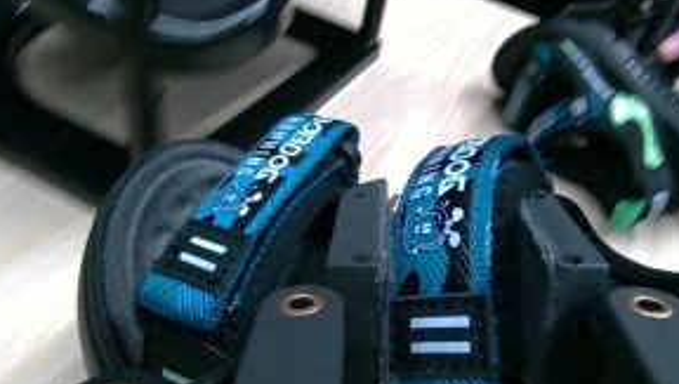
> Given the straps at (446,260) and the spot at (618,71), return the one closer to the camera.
The straps at (446,260).
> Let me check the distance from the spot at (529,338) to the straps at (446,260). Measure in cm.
About 1.8 centimetres.
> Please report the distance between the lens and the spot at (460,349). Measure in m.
About 0.080 metres.
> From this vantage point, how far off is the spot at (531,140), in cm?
About 33.7 centimetres.
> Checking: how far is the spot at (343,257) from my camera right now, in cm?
About 8.0 centimetres.
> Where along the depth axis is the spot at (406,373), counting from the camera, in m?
About 0.081 metres.
